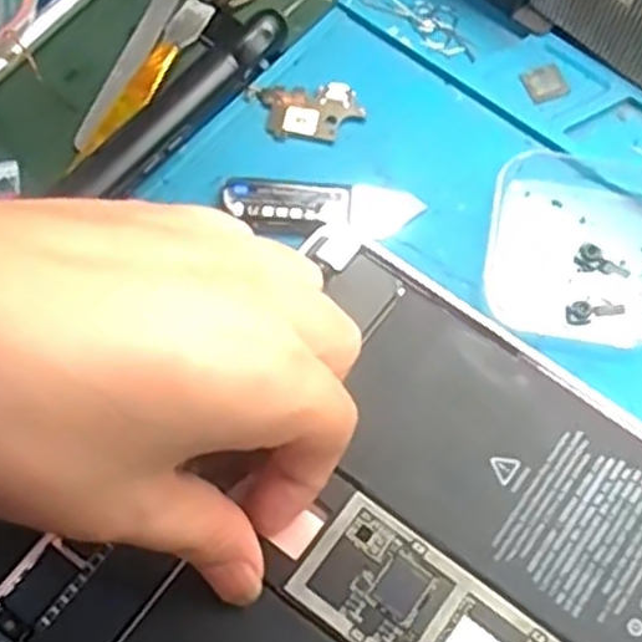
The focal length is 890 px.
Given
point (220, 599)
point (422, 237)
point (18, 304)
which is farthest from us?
point (422, 237)

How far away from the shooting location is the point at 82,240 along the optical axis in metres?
0.193

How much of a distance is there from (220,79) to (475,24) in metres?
0.099

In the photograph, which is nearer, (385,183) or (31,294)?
(31,294)

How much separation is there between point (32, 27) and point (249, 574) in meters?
0.208

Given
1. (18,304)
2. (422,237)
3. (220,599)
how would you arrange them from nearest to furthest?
(18,304) → (220,599) → (422,237)

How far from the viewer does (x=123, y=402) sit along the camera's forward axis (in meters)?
0.180

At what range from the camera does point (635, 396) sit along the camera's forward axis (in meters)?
0.277

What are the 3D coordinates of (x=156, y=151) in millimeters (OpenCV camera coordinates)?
(-55, -56, 301)

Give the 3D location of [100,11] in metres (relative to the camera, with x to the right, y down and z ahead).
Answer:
(-0.081, -0.114, 0.336)

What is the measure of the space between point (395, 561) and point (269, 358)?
0.286 feet

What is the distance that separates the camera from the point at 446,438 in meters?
0.267

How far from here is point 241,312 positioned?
0.661ft

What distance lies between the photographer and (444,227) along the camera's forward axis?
301 mm

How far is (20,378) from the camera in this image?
17.0cm

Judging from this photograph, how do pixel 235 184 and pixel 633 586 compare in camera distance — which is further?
pixel 235 184

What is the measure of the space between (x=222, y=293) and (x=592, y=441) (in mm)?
130

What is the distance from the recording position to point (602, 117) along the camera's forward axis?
0.318 meters

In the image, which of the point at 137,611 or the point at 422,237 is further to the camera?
the point at 422,237

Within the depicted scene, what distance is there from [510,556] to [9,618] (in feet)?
0.458

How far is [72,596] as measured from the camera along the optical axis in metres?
0.247

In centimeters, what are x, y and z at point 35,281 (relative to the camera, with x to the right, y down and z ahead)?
(-5.6, -0.8, 17.7)

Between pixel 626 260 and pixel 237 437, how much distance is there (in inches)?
6.25
